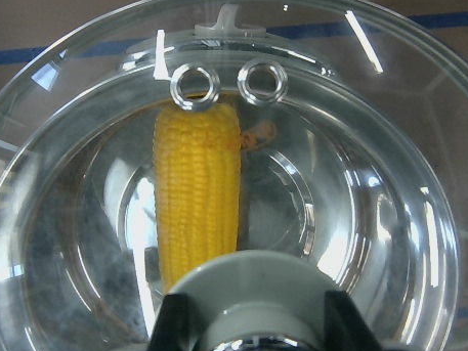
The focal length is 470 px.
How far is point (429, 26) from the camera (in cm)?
33.7
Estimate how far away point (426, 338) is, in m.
0.23
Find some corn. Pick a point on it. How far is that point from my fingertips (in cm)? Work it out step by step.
Where the fingertips would meet: at (255, 317), depth ≈ 16.0 cm
Corn: at (195, 143), depth ≈ 26.1 cm
Ahead = object depth - fingertip depth = 26.1 - 16.0 = 10.1 cm
Right of the fingertips ≈ -2.6 cm
Down from the fingertips ≈ -5.8 cm
Distance = sqrt(ahead^2 + right^2 + down^2) = sqrt(10.1^2 + (-2.6)^2 + (-5.8)^2) = 11.9 cm
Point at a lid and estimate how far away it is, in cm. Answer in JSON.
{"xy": [300, 102], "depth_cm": 24.0}
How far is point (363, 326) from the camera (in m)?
0.13
